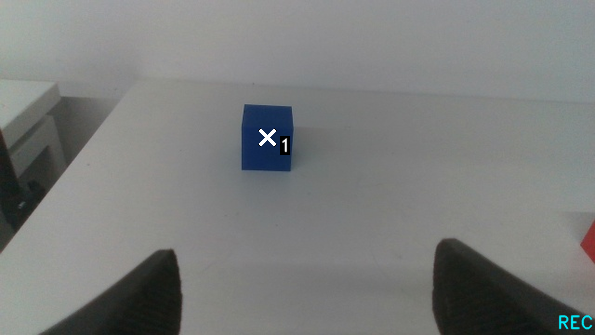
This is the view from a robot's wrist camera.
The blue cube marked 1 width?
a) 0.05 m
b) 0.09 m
a) 0.05 m
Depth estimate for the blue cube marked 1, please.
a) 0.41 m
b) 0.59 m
a) 0.41 m
